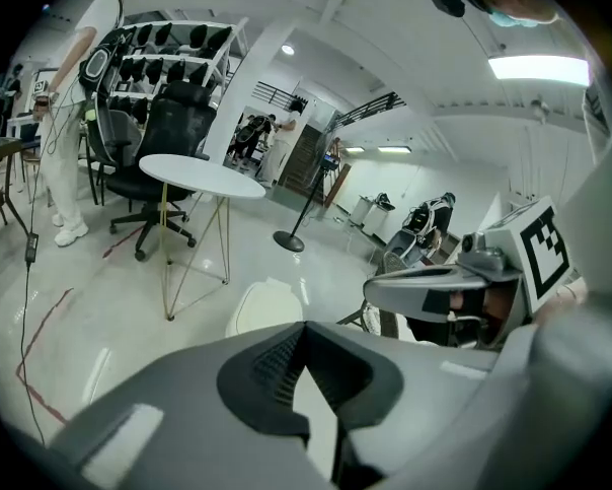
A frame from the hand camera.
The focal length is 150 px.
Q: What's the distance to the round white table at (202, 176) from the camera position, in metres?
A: 0.42 metres
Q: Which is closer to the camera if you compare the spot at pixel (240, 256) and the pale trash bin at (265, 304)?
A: The pale trash bin at (265, 304)
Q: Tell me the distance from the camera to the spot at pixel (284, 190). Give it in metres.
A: 3.29 metres
